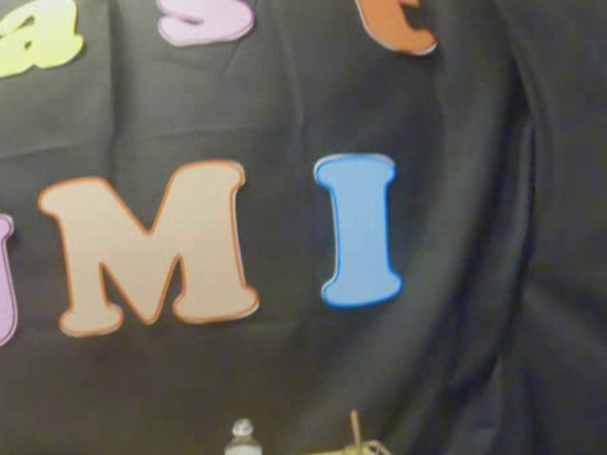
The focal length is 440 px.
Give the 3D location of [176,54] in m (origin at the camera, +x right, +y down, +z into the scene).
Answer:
(-0.221, -0.412, 0.789)

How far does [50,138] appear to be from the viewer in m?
0.700

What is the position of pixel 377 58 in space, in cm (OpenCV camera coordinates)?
(19.8, -43.4, 90.1)

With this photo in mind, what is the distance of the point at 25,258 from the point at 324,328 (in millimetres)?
593

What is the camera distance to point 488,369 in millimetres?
887

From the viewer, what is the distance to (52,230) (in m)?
0.682

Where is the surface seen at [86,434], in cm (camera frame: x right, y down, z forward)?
(-41.0, 46.2, 66.1)

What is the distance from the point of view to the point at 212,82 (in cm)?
79.9

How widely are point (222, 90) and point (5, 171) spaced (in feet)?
1.516

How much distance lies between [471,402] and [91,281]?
2.921 ft

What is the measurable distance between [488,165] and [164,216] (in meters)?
0.718

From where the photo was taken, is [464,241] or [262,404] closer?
[262,404]

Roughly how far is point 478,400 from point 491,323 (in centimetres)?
20.4

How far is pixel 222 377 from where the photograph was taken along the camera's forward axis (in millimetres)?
743

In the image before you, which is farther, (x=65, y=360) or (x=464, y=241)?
(x=464, y=241)

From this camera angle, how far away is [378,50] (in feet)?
2.973

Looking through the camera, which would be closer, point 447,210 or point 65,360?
point 65,360

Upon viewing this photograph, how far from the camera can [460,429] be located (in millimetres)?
871

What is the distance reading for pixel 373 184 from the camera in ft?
2.781

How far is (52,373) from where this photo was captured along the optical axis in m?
0.653
